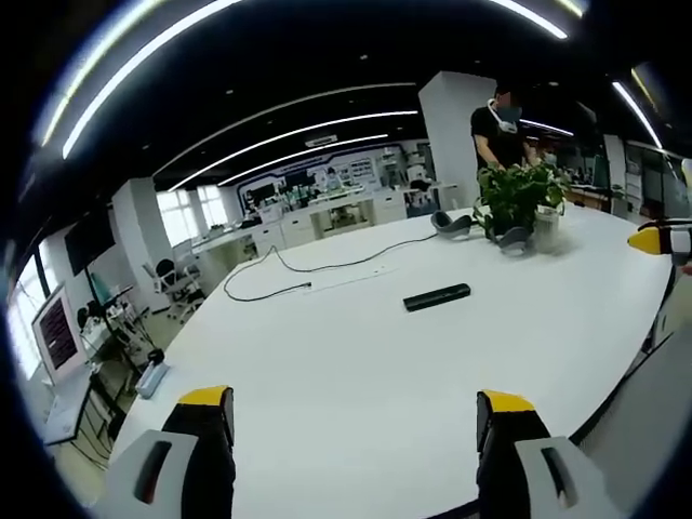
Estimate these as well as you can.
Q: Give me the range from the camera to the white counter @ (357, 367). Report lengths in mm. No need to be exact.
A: Approximately 346mm
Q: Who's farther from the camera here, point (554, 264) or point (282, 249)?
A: Point (282, 249)
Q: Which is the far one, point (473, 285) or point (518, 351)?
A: Point (473, 285)
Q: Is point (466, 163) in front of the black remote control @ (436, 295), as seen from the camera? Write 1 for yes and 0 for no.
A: 0
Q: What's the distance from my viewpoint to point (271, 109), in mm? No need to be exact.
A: Approximately 2592mm
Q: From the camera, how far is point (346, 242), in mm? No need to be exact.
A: Approximately 997mm
